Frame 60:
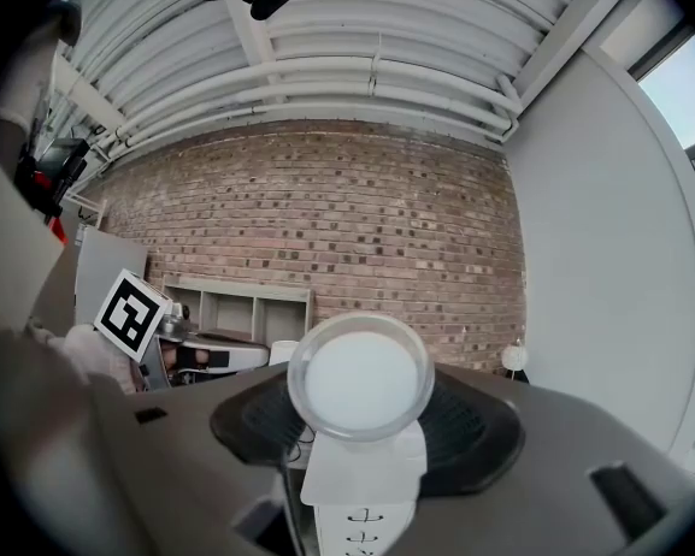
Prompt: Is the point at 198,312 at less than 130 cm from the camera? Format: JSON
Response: {"result": true}

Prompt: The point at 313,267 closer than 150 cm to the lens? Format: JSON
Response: {"result": true}

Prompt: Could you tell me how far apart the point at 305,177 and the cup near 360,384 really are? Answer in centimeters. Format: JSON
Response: {"result_cm": 119}

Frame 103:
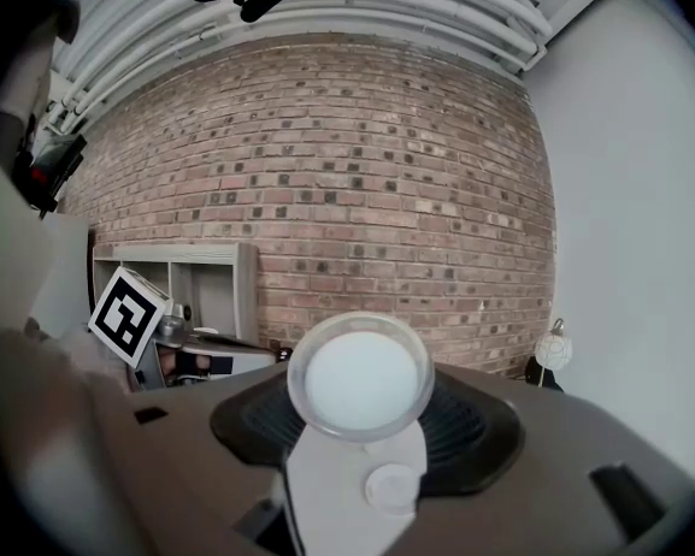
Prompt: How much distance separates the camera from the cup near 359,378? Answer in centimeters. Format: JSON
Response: {"result_cm": 7}

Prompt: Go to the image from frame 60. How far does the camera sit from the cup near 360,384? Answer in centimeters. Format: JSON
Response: {"result_cm": 7}

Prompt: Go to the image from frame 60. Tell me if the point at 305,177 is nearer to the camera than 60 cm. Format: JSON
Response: {"result": false}

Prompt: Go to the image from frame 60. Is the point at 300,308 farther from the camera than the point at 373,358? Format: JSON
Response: {"result": true}

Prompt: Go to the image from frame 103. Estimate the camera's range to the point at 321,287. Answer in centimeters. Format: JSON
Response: {"result_cm": 61}

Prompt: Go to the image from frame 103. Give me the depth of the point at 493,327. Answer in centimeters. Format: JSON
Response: {"result_cm": 64}

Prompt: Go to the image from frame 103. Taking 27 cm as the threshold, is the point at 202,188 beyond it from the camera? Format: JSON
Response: {"result": true}

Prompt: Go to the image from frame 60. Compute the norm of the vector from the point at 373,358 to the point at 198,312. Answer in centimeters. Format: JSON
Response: {"result_cm": 125}

